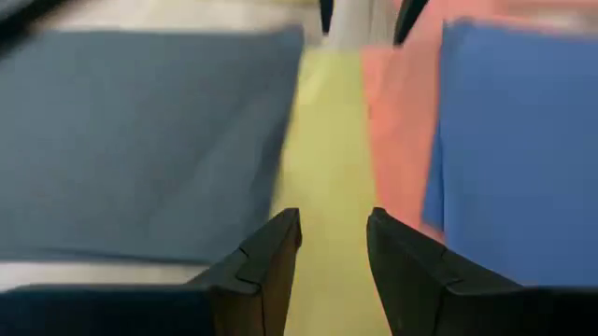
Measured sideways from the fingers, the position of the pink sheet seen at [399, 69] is 68 millimetres right.
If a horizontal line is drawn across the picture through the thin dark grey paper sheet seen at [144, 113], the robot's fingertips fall below it.
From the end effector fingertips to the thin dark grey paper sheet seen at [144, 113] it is 186 millimetres.
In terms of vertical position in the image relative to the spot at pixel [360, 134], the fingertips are further down.
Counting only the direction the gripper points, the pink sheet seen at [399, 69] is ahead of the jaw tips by 160 millimetres.
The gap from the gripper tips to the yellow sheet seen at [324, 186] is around 72 millimetres.
